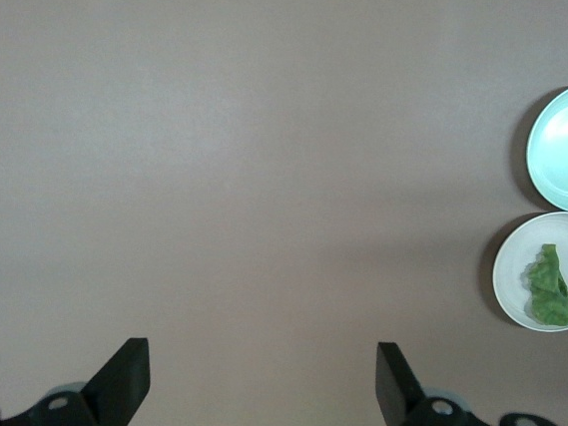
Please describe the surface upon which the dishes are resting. The dishes are resting on a smooth, greyish-beige surface.
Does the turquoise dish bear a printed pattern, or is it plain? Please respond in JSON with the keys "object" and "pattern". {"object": "turquoise dish", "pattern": "plain"}
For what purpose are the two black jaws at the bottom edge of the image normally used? They are normally used to grip and hold objects.
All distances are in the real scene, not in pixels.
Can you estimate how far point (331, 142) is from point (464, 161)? 21 centimetres
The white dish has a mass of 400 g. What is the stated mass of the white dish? 400 g
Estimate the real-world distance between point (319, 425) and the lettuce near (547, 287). 44 centimetres
